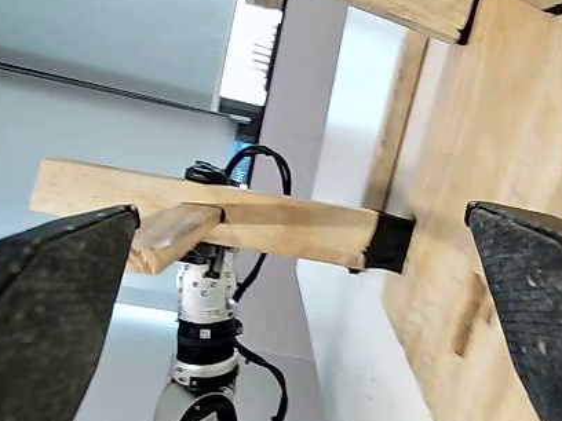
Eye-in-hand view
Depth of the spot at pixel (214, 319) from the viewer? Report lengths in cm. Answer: about 41.4 cm
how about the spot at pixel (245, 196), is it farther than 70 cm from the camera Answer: no
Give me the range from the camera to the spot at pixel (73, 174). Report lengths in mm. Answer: about 263 mm
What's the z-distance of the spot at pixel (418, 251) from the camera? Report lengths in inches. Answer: about 10.0 in
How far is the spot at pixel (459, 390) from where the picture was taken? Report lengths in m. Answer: about 0.188 m
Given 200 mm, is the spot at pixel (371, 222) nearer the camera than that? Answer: no
